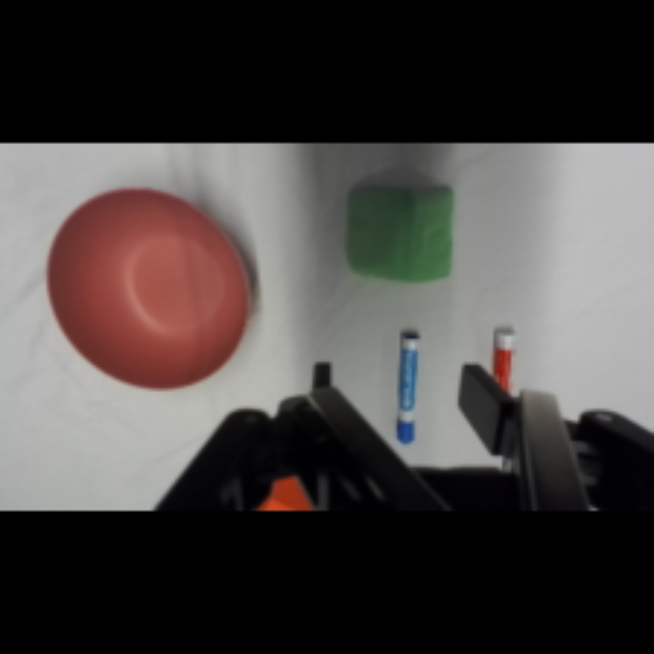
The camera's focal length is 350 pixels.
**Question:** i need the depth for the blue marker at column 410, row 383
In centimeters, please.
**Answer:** Maybe 36.7 cm.

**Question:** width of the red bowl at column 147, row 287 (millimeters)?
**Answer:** 180 mm

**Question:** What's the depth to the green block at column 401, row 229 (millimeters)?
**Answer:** Somewhere near 322 mm.

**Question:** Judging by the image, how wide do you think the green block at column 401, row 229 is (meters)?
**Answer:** Somewhere near 0.097 m.

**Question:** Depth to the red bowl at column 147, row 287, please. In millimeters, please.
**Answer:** The camera is 353 mm from the red bowl at column 147, row 287.

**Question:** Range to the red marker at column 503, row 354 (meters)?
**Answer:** Roughly 0.359 m from the viewpoint.

